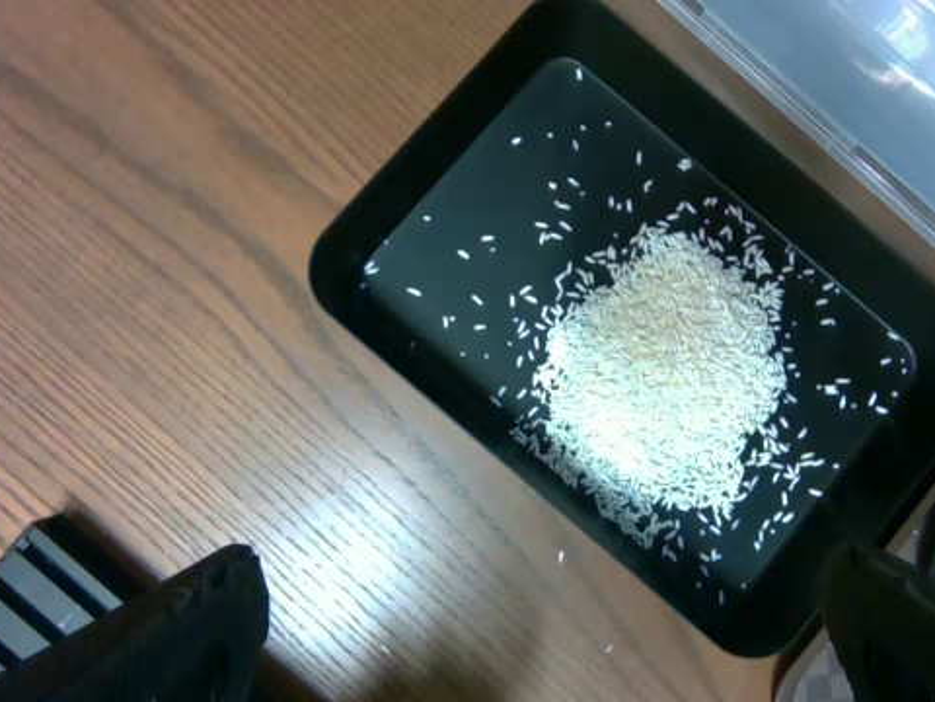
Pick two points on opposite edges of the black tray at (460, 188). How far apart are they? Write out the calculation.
Physical size ≈ 28.6 cm
Edges: (426, 123), (895, 525)
Size in pixels = √((895 - 426)² + (525 - 123)²) = 618 px
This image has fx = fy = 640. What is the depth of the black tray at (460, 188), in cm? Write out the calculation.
Depth = focal length · physical size / size in pixels = 640 · 28.6 / 618 = 29.6 cm
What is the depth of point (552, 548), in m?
0.31
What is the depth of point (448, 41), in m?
0.32
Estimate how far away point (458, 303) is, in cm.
31.0
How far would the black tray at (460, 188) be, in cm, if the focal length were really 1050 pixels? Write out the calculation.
Depth = focal length · physical size / size in pixels = 1050 · 28.6 / 618 = 48.6 cm
